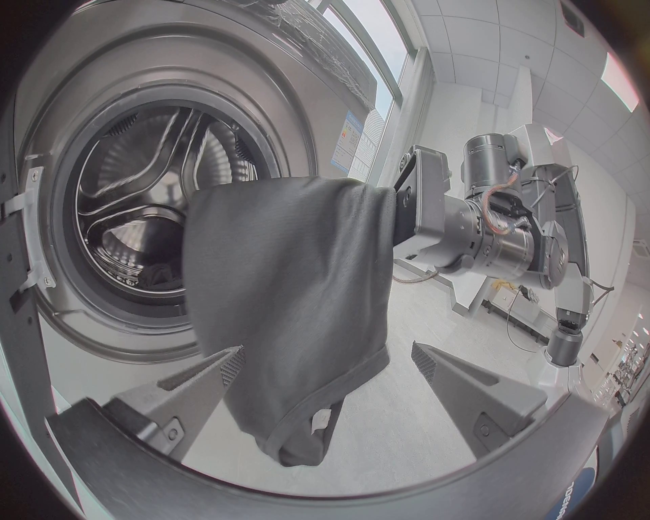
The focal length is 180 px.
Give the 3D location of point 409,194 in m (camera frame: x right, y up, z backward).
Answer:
(0.046, 0.036, -0.087)

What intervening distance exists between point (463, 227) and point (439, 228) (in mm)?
47

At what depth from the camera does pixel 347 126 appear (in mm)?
282

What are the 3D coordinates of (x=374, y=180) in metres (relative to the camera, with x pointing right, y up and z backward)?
(0.568, 0.911, -1.885)

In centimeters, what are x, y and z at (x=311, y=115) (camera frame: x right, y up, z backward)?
(-2.0, 22.0, -22.2)

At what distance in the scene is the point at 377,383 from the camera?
0.557 metres

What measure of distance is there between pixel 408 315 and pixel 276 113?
127.7 cm

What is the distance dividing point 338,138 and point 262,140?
0.153 meters

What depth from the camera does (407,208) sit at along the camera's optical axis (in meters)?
0.090

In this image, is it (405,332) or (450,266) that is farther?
(405,332)

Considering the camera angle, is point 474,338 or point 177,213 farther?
point 474,338

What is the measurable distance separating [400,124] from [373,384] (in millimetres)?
2293

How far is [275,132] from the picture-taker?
206mm

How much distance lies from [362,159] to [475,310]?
1.902 m

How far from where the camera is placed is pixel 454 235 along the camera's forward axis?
0.338 ft

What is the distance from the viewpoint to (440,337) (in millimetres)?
966

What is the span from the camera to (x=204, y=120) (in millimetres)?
311

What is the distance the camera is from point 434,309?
4.393ft

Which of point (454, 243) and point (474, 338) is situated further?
point (474, 338)

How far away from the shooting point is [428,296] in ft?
5.211

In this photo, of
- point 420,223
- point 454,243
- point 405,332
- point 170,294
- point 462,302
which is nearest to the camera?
point 420,223

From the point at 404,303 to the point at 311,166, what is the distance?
1.288 metres

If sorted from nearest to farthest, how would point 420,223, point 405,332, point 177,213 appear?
point 420,223
point 177,213
point 405,332
